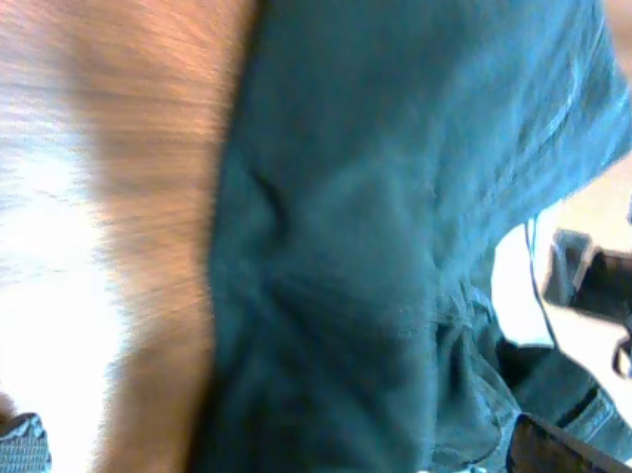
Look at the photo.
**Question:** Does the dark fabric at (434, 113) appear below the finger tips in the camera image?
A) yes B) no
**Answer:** B

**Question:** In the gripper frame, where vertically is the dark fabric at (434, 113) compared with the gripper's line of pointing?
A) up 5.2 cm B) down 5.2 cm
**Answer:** A

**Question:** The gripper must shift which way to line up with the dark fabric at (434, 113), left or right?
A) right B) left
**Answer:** A

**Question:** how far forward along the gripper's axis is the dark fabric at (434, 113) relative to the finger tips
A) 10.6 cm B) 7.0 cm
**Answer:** B

